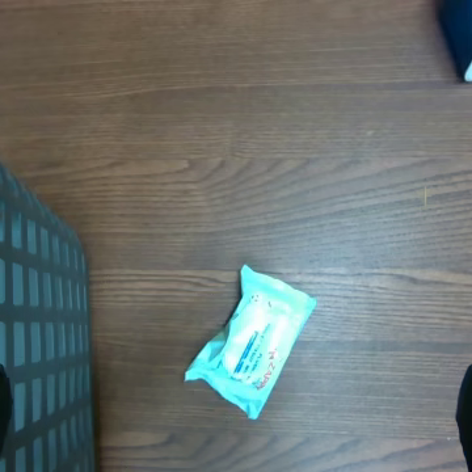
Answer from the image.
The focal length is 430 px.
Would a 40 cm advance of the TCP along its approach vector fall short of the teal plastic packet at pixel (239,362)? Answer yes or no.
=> No
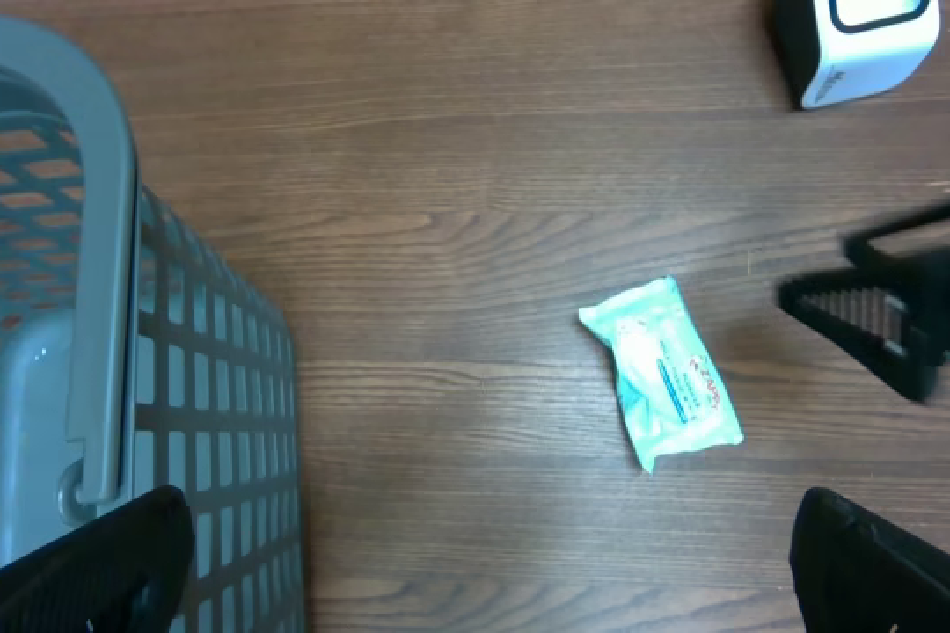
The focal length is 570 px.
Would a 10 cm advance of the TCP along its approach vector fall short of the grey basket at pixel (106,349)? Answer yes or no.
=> No
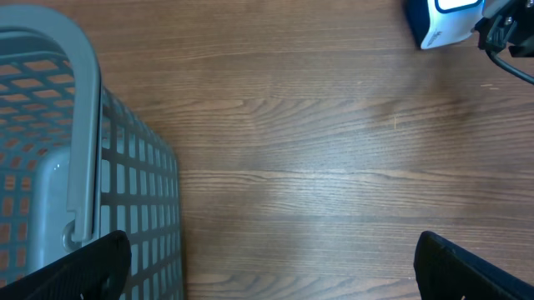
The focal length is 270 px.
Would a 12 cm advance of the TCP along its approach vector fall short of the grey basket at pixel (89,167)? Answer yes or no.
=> No
